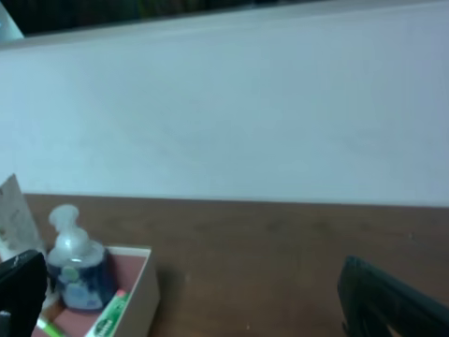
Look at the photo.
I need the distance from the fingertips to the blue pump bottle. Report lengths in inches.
around 13.2 inches
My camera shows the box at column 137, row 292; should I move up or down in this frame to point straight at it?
down
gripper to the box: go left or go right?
left
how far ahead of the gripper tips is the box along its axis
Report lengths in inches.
around 7.6 inches
